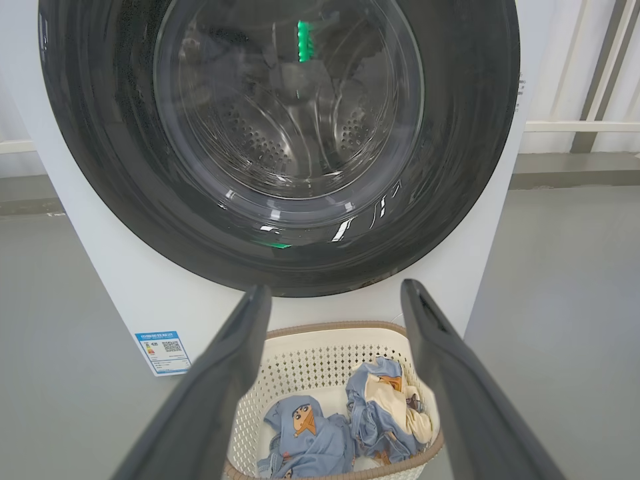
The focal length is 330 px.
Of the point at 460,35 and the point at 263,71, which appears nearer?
the point at 460,35

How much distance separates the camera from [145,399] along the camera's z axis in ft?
1.953

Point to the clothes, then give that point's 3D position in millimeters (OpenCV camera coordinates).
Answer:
(319, 436), at (0, 265, 449)

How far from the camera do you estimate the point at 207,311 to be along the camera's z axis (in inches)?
20.48

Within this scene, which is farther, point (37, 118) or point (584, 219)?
point (584, 219)

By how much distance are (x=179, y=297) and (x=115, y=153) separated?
0.742ft

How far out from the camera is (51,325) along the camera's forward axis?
0.762m

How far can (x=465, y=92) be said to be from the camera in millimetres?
325

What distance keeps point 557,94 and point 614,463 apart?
1.265 metres

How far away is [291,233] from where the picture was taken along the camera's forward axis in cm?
44.5

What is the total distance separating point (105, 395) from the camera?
1.994 ft

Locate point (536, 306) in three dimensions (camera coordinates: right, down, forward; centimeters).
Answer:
(48.5, 15.0, 70.4)

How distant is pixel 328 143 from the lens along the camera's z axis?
429mm

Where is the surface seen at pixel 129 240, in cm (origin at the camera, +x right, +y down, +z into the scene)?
(-24.5, 0.0, 44.0)

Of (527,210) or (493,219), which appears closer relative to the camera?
(493,219)

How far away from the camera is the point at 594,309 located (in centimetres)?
68.1

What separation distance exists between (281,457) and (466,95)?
1.679 ft

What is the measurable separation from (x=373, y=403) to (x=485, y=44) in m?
0.452

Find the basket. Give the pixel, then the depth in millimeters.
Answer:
[313, 347], 549 millimeters
